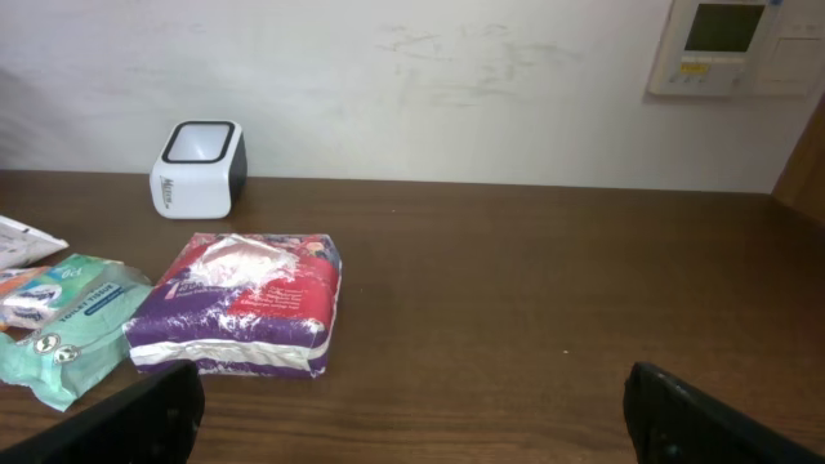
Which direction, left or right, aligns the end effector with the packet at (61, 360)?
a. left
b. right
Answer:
a
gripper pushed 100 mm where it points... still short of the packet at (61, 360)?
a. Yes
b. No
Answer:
a
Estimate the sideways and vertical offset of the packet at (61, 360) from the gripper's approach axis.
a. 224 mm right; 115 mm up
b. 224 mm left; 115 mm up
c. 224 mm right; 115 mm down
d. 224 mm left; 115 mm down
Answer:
d
